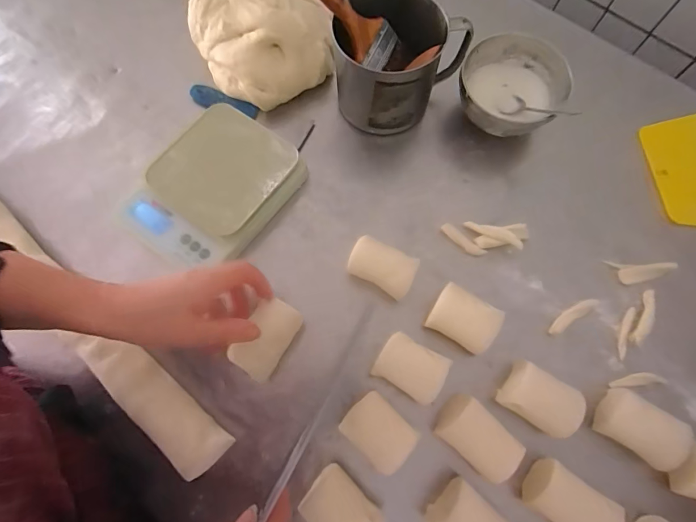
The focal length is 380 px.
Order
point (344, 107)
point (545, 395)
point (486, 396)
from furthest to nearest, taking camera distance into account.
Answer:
point (344, 107) > point (486, 396) > point (545, 395)

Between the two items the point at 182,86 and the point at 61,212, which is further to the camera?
the point at 182,86

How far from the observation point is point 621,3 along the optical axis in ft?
2.599

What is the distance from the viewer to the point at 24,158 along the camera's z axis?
1.595 ft

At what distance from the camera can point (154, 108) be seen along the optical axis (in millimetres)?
517

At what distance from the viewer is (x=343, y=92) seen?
1.679ft

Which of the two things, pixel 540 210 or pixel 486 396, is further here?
pixel 540 210

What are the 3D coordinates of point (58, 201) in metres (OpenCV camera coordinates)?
(-0.358, -0.074, 0.474)

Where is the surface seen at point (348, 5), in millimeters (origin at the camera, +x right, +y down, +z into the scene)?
(0, -271, 409)

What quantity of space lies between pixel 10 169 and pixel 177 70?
247 millimetres

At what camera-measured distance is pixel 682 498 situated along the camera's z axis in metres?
0.374

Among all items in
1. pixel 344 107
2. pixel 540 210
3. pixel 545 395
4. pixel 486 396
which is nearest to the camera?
pixel 545 395

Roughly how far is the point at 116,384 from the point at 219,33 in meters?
0.429

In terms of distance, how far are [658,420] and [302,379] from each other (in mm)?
335

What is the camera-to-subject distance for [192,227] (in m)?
0.438

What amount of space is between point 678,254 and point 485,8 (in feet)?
1.391

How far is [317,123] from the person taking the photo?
0.511m

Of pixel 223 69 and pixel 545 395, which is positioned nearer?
pixel 545 395

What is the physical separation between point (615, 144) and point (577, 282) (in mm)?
196

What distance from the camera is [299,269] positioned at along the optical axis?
438 millimetres

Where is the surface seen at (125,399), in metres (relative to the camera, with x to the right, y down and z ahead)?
(-0.208, 0.129, 0.359)

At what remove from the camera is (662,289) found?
16.82 inches

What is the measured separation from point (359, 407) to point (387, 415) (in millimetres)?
28
